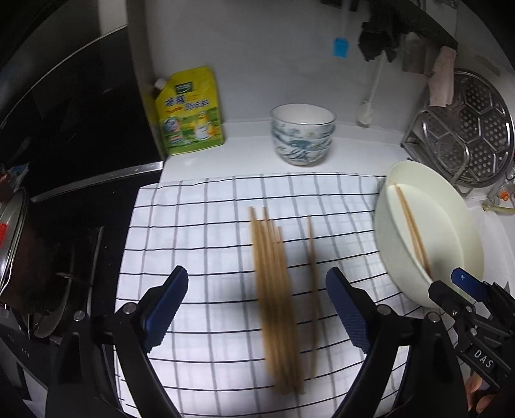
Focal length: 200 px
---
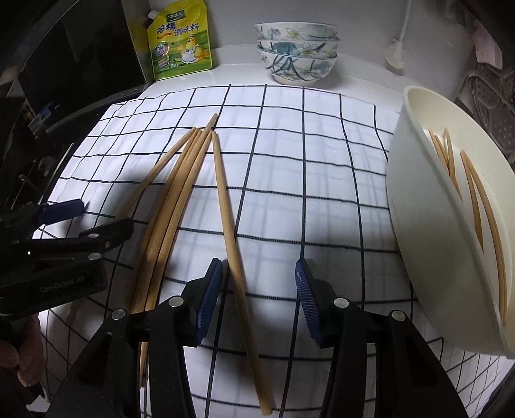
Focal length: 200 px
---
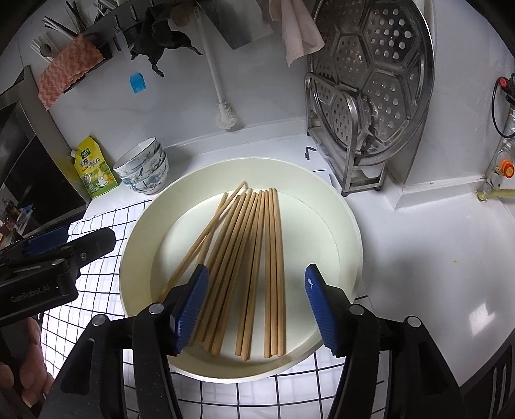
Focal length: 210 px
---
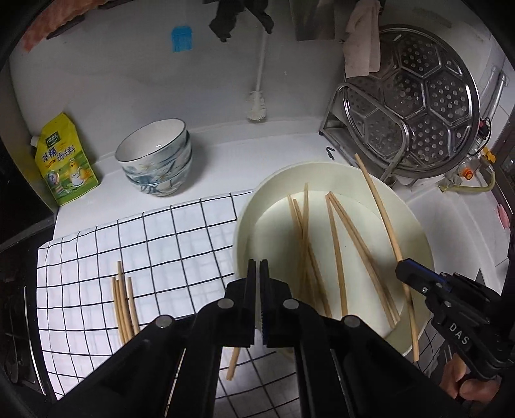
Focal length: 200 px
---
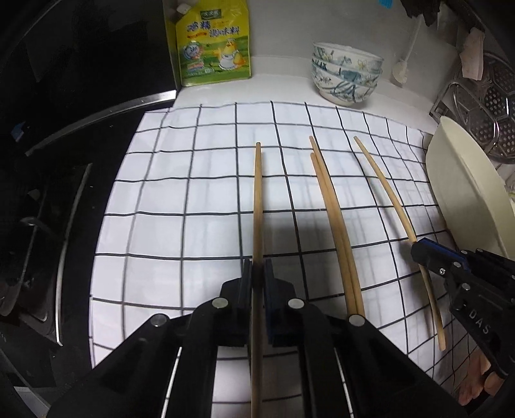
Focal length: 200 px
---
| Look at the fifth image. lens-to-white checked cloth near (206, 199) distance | 0.171m |
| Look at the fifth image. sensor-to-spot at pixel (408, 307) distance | 0.131m |
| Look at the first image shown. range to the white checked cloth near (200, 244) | 0.272m |
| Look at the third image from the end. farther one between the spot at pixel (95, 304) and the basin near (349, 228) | the spot at pixel (95, 304) |
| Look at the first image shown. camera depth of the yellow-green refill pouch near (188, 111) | 0.341m |
